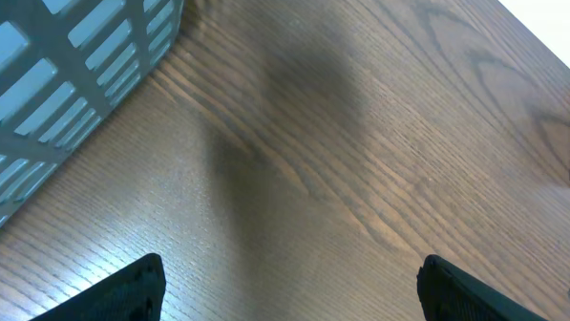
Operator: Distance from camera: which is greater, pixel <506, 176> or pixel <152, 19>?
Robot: pixel <506, 176>
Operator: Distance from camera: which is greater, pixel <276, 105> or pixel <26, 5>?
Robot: pixel <276, 105>
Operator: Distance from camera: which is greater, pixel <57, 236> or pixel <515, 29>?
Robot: pixel <515, 29>
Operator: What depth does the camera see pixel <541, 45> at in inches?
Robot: 16.0 inches
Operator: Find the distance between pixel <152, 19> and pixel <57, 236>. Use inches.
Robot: 6.7 inches
